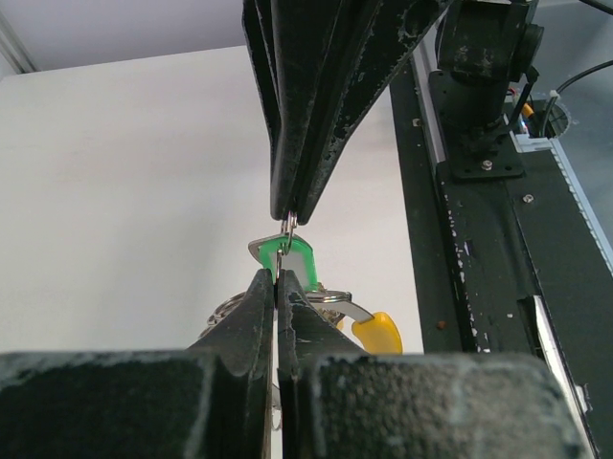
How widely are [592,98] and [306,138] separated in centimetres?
51.7

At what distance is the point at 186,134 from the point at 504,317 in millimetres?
439

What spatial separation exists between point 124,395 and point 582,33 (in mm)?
732

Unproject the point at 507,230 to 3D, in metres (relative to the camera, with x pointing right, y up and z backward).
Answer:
(0.187, -0.001, -0.397)

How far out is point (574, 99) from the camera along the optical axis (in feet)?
1.650

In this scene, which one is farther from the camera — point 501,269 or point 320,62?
point 501,269

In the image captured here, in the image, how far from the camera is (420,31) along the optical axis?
10.4 cm

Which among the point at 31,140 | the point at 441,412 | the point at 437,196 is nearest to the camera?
the point at 441,412

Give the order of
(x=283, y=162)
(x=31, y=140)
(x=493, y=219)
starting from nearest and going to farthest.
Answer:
(x=283, y=162), (x=493, y=219), (x=31, y=140)

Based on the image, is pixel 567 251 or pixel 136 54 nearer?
pixel 567 251

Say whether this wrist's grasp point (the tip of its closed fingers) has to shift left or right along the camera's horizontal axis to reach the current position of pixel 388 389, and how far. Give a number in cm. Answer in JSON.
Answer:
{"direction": "right", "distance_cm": 1.7}

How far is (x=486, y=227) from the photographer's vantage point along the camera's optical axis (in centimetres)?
40.2

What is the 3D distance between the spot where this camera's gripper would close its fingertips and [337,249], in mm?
266

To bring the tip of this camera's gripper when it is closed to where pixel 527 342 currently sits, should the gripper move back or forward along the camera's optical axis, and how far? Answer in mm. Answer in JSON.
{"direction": "forward", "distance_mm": 183}

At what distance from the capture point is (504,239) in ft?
1.284

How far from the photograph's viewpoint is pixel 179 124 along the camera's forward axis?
1.883ft

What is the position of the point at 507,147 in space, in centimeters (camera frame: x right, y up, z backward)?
(21.2, 8.7, -45.0)

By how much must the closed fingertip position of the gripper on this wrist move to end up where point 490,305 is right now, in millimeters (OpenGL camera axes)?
(165, -45, -204)

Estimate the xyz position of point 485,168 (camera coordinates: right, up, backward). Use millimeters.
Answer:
(183, 63, -435)

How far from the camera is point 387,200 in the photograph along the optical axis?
0.443 metres

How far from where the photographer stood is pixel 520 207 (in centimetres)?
40.7

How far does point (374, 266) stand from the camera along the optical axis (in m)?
0.395

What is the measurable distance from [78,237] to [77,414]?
500 millimetres

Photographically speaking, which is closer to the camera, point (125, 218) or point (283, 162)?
point (283, 162)

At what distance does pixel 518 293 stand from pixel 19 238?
0.538 meters

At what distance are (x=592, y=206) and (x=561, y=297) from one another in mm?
116

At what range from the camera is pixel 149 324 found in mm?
383
